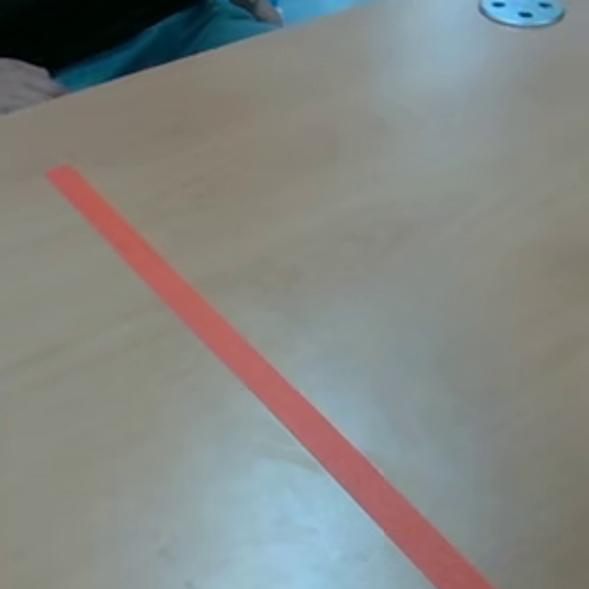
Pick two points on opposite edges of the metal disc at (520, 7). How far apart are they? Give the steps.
Physical size ~ 7.9 cm
Opposite edges: (481, 7), (564, 7)
Apparent size = 564 - 481 = 83 px
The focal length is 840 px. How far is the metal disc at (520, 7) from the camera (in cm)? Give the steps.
Distance from the camera = focal length * physical size / apparent size = 840 * 7.9 / 83 = 80.0 cm
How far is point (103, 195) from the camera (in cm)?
57.9
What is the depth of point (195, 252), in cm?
52.9
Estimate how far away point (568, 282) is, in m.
0.504
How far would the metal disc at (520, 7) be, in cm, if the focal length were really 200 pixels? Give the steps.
Distance from the camera = focal length * physical size / apparent size = 200 * 7.9 / 83 = 19.0 cm
